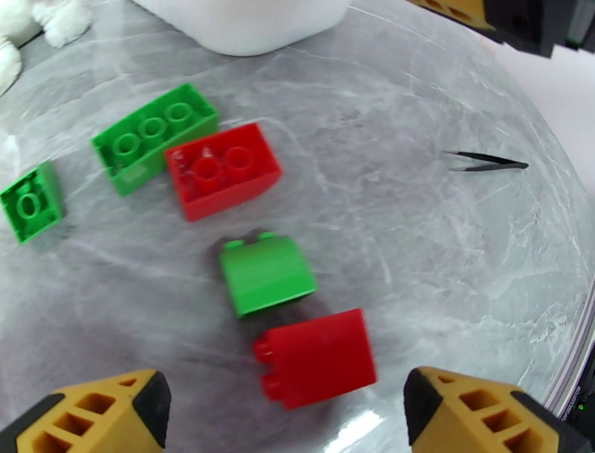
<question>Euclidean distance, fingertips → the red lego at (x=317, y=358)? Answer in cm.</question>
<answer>2.1 centimetres.</answer>
